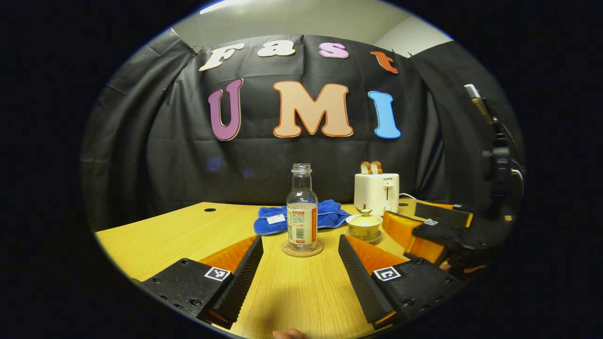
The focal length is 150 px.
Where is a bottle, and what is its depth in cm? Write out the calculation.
Pixel: (302, 200)
Edges: (287, 207), (317, 207)
Span in pixels = 317 - 287 = 30 px
Actual span ≈ 5.6 cm
Distance from the camera = focal length * actual span / span in pixels = 150 * 5.6 / 30 = 28.0 cm
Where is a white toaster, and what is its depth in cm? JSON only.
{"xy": [375, 186], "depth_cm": 43.9}
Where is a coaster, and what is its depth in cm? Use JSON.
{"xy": [302, 254], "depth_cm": 26.8}
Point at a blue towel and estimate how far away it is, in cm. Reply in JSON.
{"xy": [331, 214], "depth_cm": 41.6}
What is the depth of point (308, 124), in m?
0.61
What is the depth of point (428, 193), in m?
0.64
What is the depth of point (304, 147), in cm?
63.4
